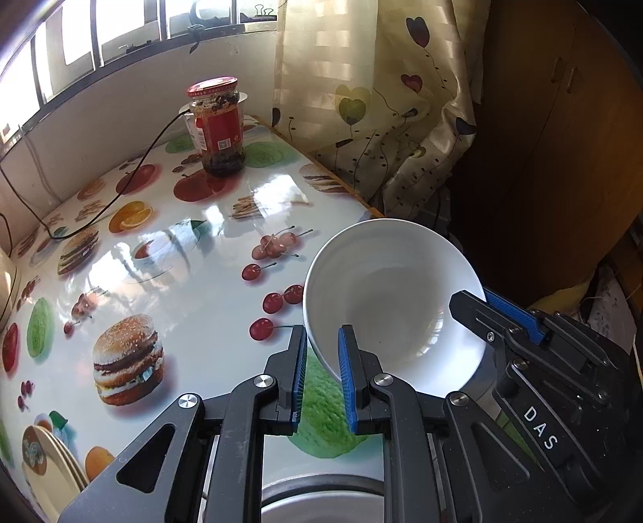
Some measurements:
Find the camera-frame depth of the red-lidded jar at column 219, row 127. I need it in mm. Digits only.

253

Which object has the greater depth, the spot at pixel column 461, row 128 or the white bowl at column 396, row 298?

spot at pixel column 461, row 128

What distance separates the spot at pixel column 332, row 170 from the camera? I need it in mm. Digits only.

459

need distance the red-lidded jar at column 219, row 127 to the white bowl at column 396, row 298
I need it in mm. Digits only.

280

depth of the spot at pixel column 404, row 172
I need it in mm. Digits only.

422

